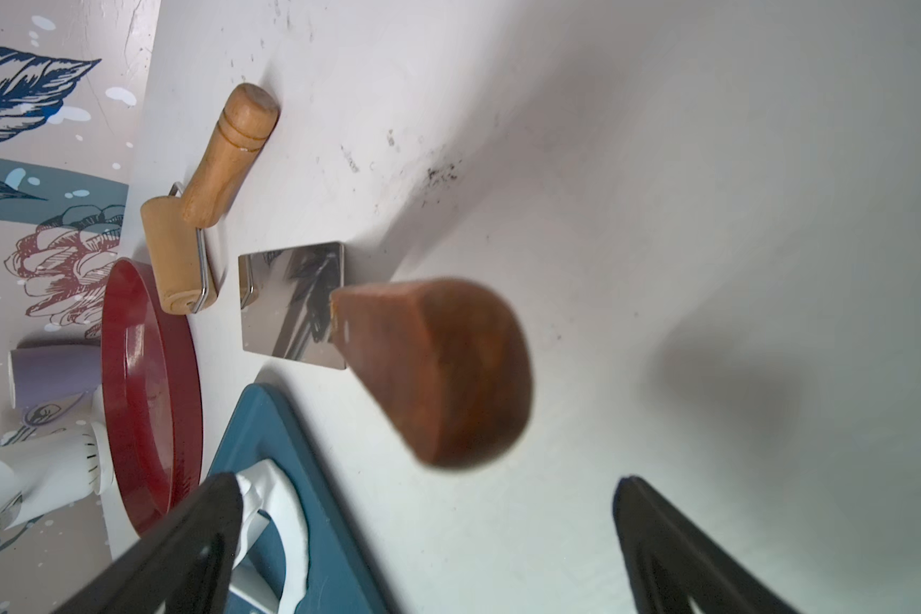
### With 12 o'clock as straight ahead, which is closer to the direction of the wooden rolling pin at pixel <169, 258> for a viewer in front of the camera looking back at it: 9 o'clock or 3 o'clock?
3 o'clock

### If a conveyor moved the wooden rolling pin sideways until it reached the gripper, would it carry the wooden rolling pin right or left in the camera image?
right

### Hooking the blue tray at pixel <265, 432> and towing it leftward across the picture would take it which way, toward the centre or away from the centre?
away from the centre

